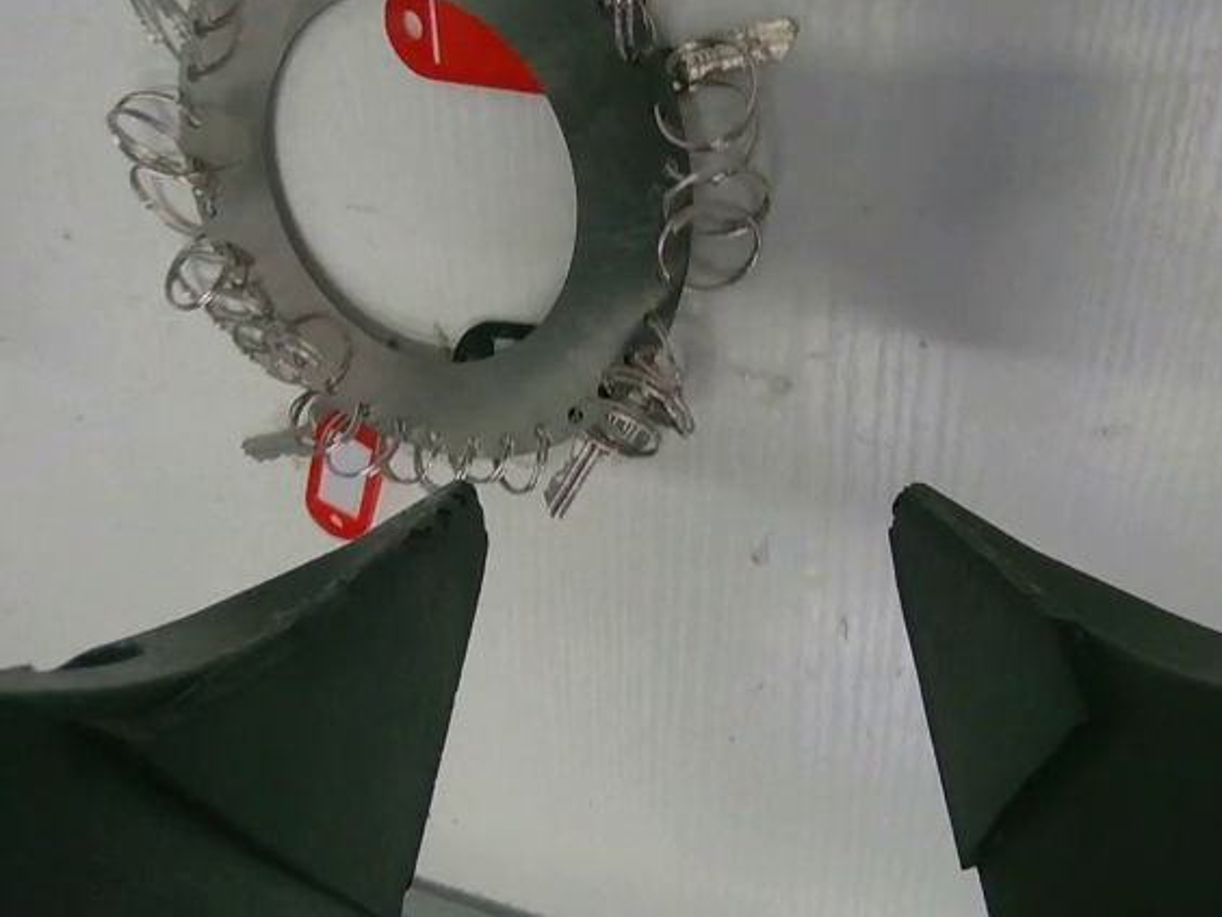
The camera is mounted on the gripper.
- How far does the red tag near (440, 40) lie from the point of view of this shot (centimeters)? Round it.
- About 19 cm.
